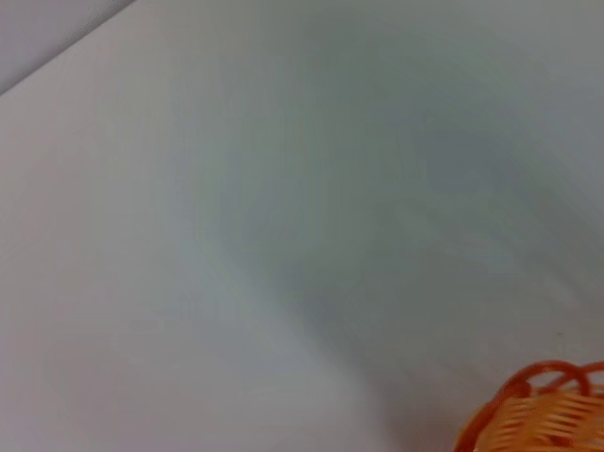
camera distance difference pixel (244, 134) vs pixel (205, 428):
43 mm
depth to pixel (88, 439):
248 mm
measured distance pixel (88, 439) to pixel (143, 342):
44 mm
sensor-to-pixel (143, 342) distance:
261 mm
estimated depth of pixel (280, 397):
255 mm
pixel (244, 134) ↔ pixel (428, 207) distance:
98 mm
